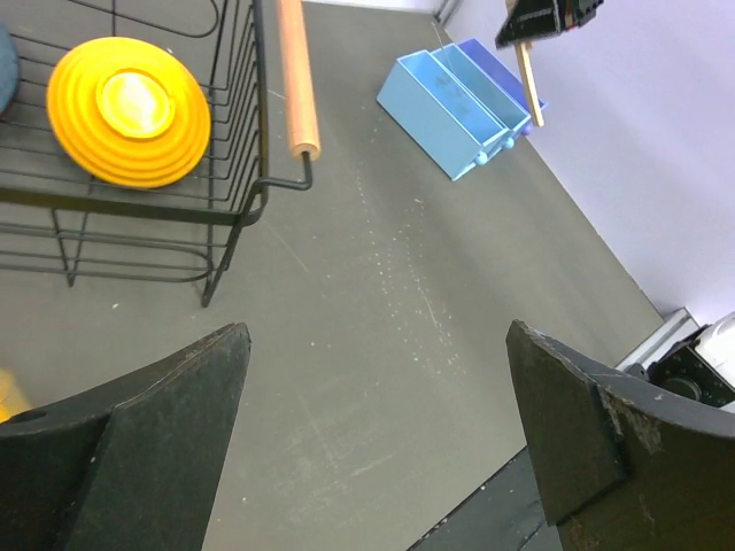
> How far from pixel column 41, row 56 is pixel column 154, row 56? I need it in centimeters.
15 cm
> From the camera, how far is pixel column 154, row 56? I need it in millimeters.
375 mm
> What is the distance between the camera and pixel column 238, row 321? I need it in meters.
0.40 m
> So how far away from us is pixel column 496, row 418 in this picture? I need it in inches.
19 in
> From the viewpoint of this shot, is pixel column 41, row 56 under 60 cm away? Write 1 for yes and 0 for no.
1
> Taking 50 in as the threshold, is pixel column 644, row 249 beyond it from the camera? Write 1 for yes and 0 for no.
0
